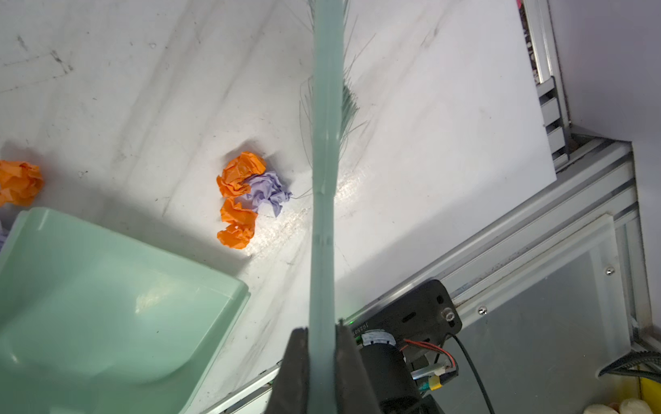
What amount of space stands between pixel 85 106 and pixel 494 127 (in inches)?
12.04

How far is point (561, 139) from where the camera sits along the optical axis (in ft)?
0.89

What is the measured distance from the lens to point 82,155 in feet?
0.58

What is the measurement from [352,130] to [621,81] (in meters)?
0.24

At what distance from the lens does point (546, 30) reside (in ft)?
0.80

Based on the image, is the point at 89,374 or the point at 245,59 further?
the point at 89,374

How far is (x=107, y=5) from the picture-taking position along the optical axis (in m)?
0.15

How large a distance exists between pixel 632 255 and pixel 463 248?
0.22m

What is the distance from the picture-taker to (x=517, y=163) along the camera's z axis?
9.89 inches

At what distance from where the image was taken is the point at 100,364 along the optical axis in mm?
212

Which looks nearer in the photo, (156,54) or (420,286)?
(156,54)

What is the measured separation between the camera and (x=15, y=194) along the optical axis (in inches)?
6.52

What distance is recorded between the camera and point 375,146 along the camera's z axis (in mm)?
217

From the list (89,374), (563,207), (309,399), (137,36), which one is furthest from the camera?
(563,207)

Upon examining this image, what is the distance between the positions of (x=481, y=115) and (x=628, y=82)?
0.442 feet

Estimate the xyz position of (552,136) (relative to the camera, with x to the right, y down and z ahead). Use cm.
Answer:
(21.3, -6.4, 26.7)

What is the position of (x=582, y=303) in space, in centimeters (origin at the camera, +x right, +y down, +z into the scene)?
(29.3, 10.4, 34.0)
